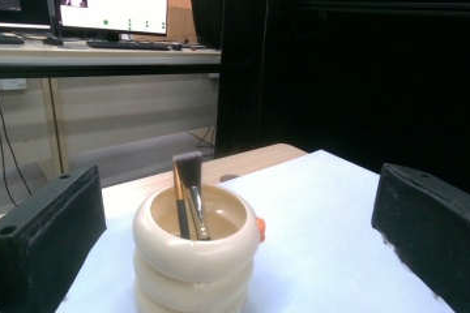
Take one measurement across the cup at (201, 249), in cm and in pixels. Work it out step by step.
Physical span ≈ 8.9 cm
Edge pixels: (136, 249), (256, 249)
Apparent span = 256 - 136 = 120 px
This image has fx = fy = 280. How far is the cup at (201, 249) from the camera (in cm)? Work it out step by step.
Depth = focal length · physical span / apparent span = 280 · 8.9 / 120 = 20.8 cm
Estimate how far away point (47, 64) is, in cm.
86.4
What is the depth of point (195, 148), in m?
2.15
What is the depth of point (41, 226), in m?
0.06
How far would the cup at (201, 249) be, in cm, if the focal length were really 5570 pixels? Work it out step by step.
Depth = focal length · physical span / apparent span = 5570 · 8.9 / 120 = 413.1 cm
